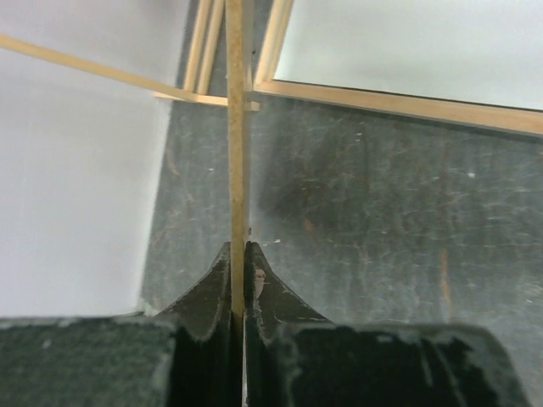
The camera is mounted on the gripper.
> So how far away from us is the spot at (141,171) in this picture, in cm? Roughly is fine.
Approximately 72 cm.
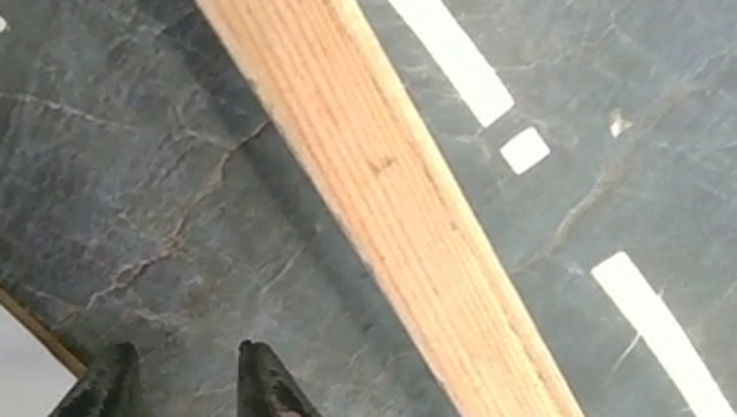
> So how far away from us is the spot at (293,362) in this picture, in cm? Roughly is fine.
Approximately 17 cm.
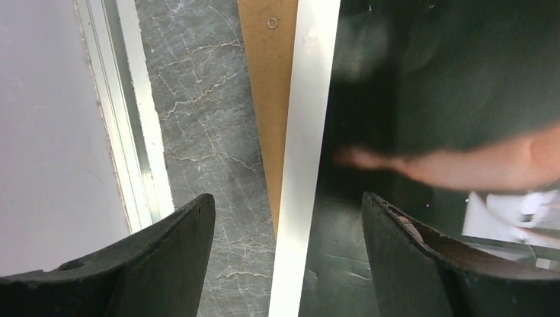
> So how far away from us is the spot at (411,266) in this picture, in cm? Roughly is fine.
Approximately 9 cm.
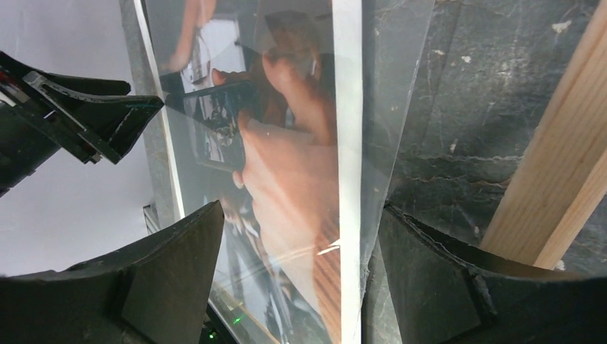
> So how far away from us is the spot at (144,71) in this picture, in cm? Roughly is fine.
Approximately 38 cm.
